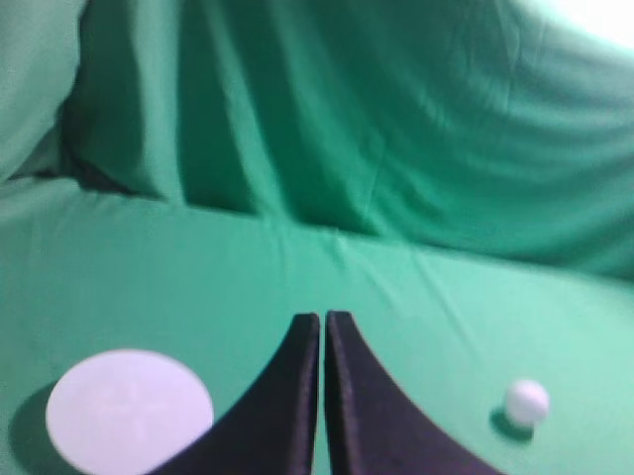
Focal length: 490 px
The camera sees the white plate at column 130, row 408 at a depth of 36.7 centimeters.
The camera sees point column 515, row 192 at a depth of 82.6 centimeters.
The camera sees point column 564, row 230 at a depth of 87.3 centimeters.
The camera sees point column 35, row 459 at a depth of 32.0 centimeters.
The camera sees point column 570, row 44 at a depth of 71.1 centimeters.
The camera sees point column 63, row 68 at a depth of 61.1 centimeters.
